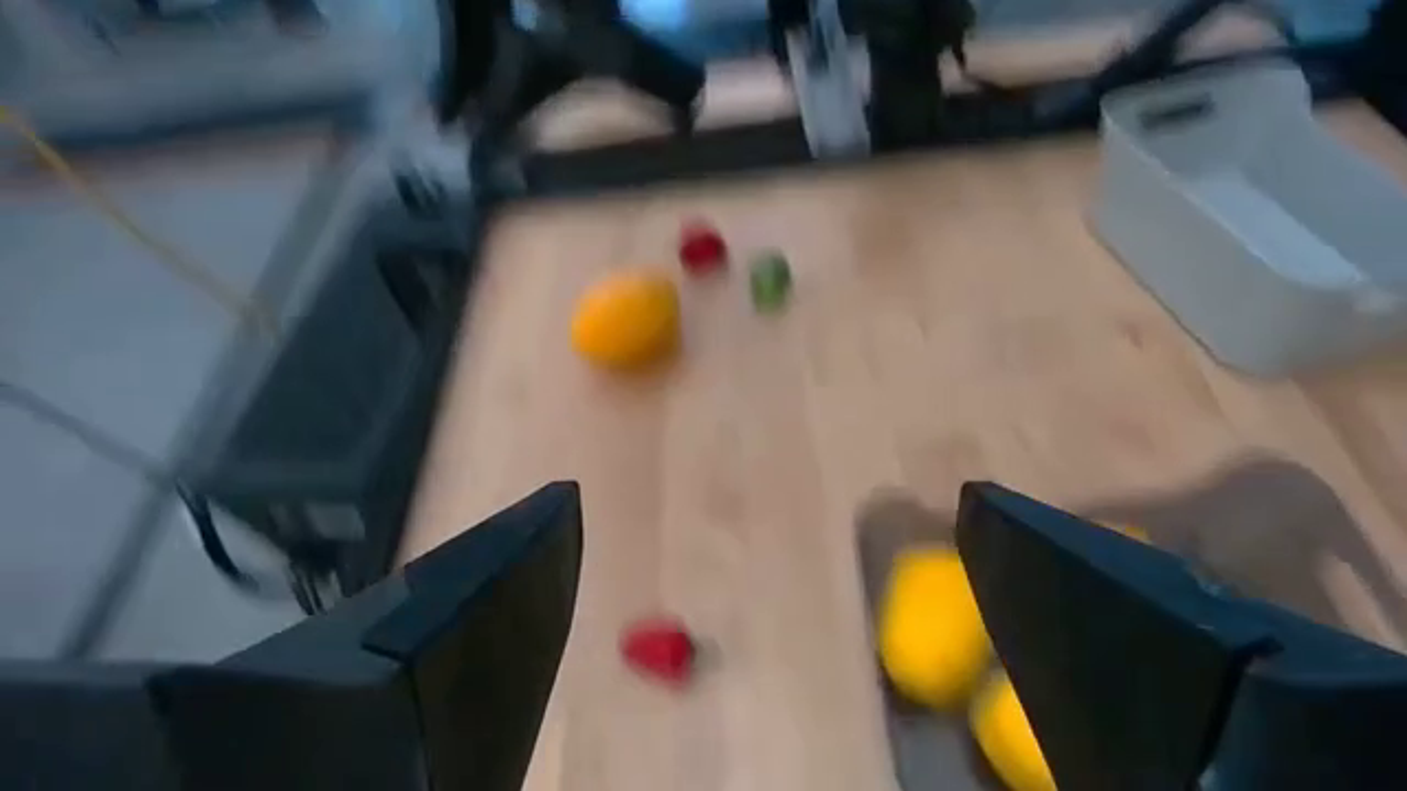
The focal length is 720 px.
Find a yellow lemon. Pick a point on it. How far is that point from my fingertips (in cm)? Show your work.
Where the fingertips would meet: pixel (775, 527), depth ≈ 11.0 cm
Yellow lemon: pixel (935, 649), depth ≈ 30.5 cm
Forward = object depth − fingertip depth = 30.5 − 11.0 = 19.5 cm
Right of the fingertips ≈ 8.7 cm
Down from the fingertips ≈ 8.7 cm
Distance = √(forward² + right² + down²) = √(19.5² + 8.7² + 8.7²) = 23.1 cm
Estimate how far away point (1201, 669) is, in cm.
6.1
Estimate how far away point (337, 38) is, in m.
3.09
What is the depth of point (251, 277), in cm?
206.9
